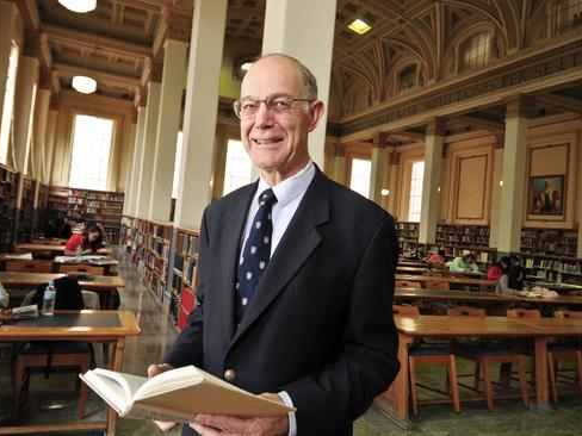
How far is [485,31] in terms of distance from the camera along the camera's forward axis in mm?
11592

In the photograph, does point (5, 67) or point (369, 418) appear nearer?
point (369, 418)

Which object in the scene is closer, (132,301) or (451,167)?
(132,301)

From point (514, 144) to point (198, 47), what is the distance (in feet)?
24.3

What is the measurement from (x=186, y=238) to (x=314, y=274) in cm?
453

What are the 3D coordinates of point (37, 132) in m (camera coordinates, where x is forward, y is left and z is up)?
(14.07, 8.55, 2.88)

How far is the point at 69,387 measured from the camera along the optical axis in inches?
129

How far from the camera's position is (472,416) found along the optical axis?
349 centimetres

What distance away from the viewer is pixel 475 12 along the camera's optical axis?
11.6 metres

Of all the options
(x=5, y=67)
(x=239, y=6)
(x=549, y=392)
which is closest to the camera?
(x=549, y=392)

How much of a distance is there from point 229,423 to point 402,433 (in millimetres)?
2729

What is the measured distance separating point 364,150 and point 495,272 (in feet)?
40.1

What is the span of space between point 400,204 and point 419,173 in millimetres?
1516

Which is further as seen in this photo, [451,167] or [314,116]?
[451,167]

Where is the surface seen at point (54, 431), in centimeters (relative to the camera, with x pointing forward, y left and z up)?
(230, 130, -118)

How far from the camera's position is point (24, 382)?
302 centimetres

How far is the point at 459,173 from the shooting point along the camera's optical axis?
54.8ft

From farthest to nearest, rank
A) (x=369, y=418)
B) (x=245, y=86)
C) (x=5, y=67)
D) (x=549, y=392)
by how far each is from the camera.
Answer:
1. (x=5, y=67)
2. (x=549, y=392)
3. (x=369, y=418)
4. (x=245, y=86)

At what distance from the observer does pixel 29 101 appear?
35.6 feet

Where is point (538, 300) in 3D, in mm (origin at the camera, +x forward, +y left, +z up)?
(5838, -3217, -1081)

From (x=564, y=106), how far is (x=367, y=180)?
9055 millimetres

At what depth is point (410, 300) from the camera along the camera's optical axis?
18.6ft

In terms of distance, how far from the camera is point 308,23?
3.15 metres
